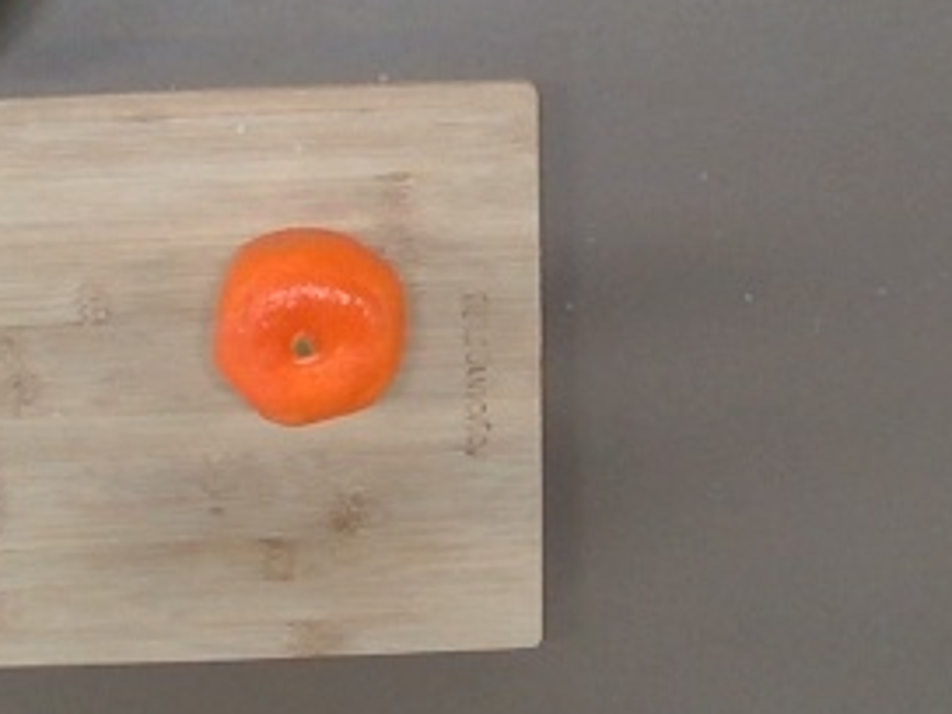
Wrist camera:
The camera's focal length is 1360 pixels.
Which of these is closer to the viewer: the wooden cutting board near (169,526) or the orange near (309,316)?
It looks like the orange is nearer.

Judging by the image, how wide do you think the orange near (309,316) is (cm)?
About 6.9 cm.

